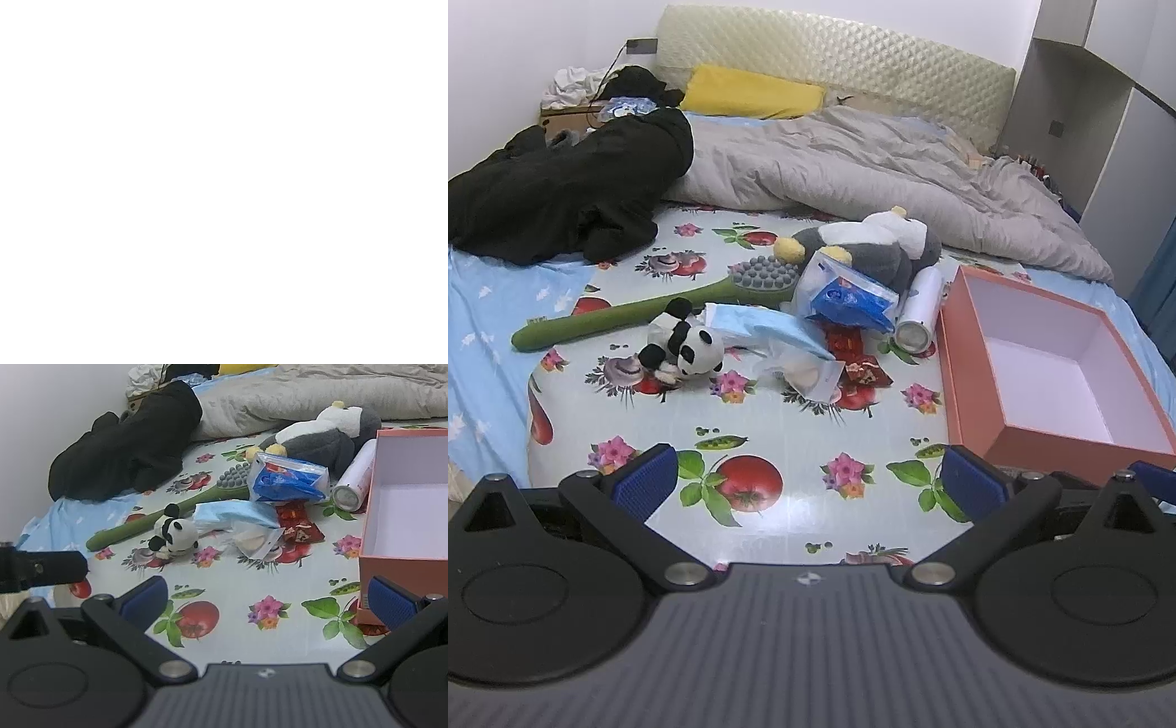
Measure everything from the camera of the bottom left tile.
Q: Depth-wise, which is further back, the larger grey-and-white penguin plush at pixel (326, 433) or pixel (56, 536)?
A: Of the larger grey-and-white penguin plush at pixel (326, 433) and pixel (56, 536), the more remote from the camera is pixel (56, 536).
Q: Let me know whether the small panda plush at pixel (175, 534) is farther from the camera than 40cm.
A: Yep
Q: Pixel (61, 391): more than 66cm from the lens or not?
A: Yep
